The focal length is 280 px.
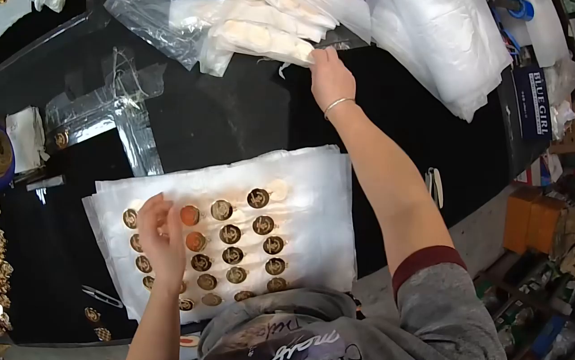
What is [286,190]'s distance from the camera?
493 mm

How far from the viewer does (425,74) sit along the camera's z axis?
505 mm

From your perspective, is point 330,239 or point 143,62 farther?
point 330,239

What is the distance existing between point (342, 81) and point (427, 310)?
13.96 inches

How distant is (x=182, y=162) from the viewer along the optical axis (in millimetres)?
472

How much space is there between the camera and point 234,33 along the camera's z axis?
0.434 metres

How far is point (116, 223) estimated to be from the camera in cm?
43.8

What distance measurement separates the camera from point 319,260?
1.723ft

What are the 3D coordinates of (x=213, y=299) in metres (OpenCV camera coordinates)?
(-0.140, 0.240, 0.495)

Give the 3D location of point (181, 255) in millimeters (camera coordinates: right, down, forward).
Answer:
(-153, 113, 373)

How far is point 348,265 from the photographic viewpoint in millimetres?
542

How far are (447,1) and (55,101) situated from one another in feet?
2.642

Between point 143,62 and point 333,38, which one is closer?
point 143,62

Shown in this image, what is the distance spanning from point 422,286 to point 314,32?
0.455 m

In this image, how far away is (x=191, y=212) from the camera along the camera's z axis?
0.463 m

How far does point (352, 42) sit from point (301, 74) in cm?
14.0

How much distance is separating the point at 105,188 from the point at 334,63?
460 mm

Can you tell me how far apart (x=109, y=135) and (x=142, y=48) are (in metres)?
0.174

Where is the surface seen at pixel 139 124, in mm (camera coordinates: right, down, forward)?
(-266, -99, 438)

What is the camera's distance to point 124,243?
17.54 inches
